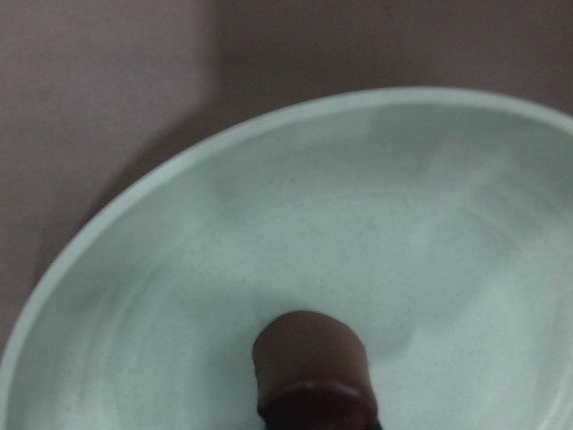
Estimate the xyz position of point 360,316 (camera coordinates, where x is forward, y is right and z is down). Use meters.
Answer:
(0.150, 0.022, 0.031)

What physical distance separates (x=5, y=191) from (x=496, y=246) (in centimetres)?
13.3

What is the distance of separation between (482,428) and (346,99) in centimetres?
13.6

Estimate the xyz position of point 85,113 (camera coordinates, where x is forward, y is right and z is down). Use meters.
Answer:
(0.118, -0.047, -0.024)

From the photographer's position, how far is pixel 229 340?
0.478ft

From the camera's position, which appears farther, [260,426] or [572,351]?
[572,351]

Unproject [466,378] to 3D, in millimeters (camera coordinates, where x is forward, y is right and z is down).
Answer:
(166, 60, 54)

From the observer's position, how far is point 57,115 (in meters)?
0.117

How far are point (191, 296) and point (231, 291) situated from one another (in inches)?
0.44

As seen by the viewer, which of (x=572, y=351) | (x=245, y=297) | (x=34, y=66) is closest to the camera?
(x=34, y=66)

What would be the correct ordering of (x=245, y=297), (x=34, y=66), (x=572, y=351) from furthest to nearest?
(x=572, y=351)
(x=245, y=297)
(x=34, y=66)

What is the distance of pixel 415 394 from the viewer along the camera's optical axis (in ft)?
0.542

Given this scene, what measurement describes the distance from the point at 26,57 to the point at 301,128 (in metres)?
0.063

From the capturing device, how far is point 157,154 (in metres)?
0.124

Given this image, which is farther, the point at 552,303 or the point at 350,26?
the point at 552,303

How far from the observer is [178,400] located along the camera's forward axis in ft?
0.494

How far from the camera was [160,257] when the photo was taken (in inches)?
5.09

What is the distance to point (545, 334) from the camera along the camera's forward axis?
0.163m

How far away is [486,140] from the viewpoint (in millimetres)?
120

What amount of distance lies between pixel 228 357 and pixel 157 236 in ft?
0.155

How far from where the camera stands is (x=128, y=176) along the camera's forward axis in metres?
0.125

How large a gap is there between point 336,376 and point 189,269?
48 mm

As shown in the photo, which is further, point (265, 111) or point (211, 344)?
point (211, 344)
